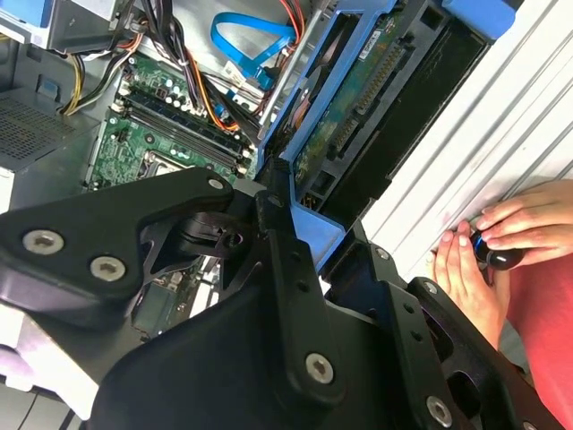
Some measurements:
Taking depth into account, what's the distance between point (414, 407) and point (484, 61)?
42.5 cm
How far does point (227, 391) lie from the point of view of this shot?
6.0 cm
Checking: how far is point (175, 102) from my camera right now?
38.1 cm
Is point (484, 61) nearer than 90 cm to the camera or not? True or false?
true
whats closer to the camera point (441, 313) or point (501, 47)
point (441, 313)
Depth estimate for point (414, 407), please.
6.7 cm
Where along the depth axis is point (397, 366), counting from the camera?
7.7 cm
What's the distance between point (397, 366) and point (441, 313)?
4.2 cm
